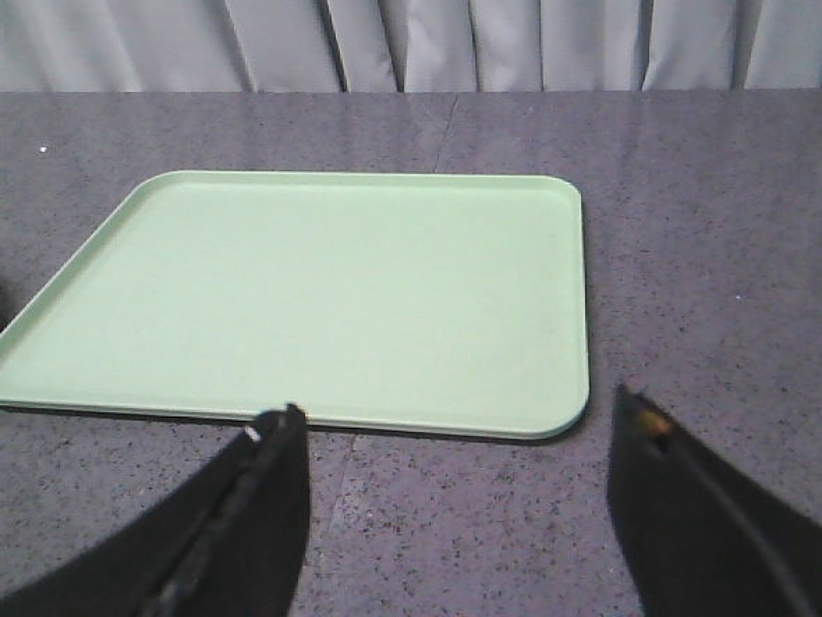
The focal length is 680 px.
**Question:** How far must the arm move sideways so the gripper is aligned with the tray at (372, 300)? No need to be exact. Don't use digits.
**Answer:** Five centimetres to the left

**Question:** The tray — depth? No need to be exact. Don't use digits.
**Answer:** Forty-six centimetres

